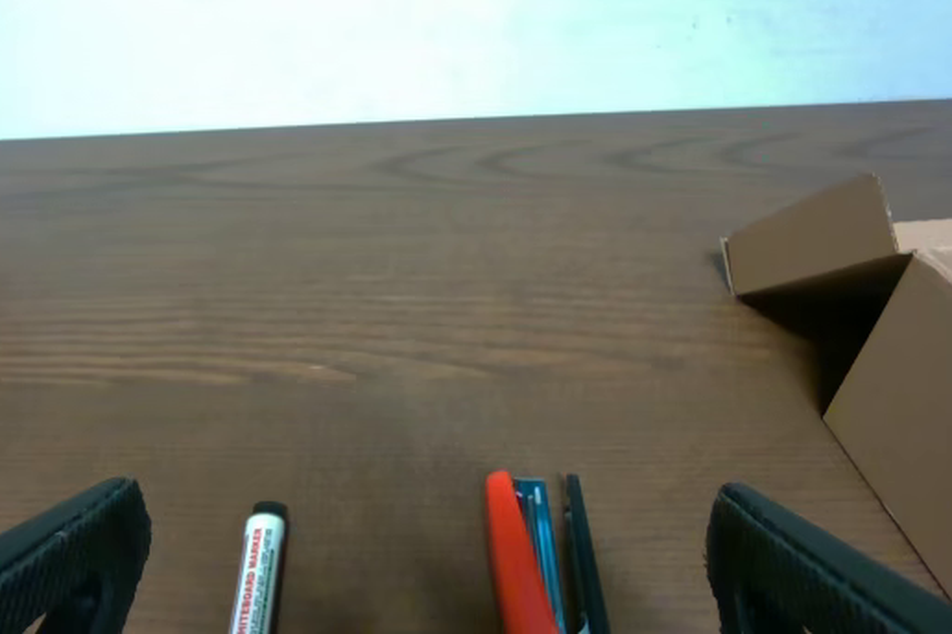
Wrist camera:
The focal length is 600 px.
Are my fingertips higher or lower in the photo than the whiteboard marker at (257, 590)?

higher

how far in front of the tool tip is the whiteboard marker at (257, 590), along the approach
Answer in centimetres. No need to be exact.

8

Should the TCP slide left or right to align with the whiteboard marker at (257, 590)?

left

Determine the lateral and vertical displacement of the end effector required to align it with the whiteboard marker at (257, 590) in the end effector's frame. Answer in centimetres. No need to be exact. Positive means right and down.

[-6, 13]

